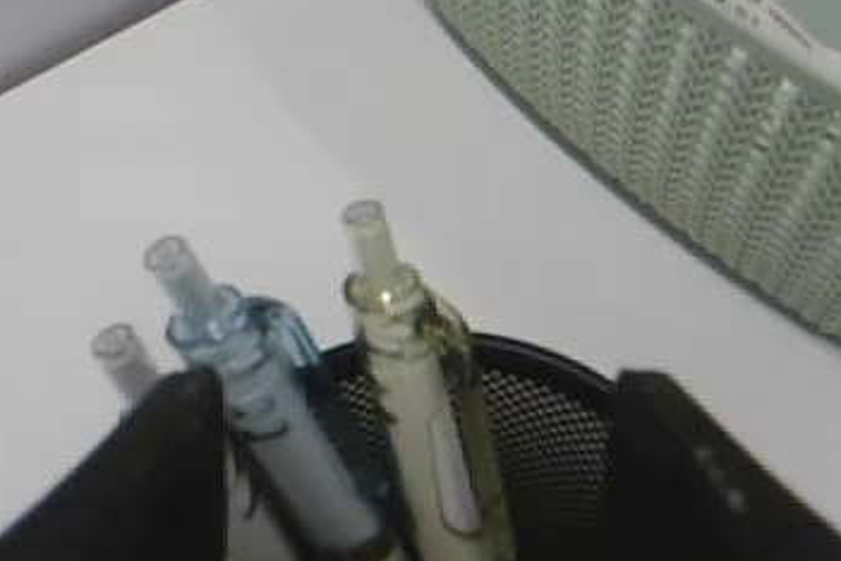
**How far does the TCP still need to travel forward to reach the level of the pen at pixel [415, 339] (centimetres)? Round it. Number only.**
3

